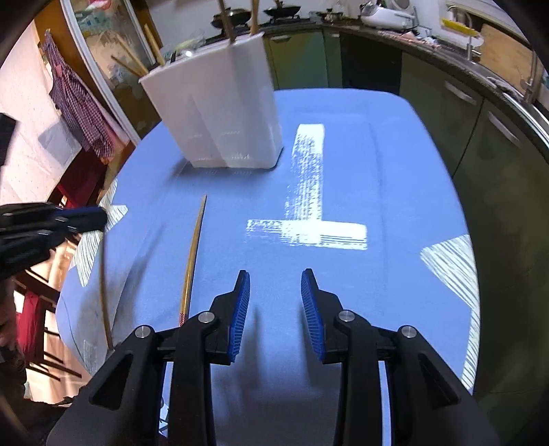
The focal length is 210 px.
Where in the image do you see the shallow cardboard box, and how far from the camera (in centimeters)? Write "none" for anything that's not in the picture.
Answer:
none
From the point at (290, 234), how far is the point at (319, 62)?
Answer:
Around 165 cm.
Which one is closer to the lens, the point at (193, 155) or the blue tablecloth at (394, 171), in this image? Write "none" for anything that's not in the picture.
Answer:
The blue tablecloth at (394, 171).
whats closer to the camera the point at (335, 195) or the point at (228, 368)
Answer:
The point at (228, 368).
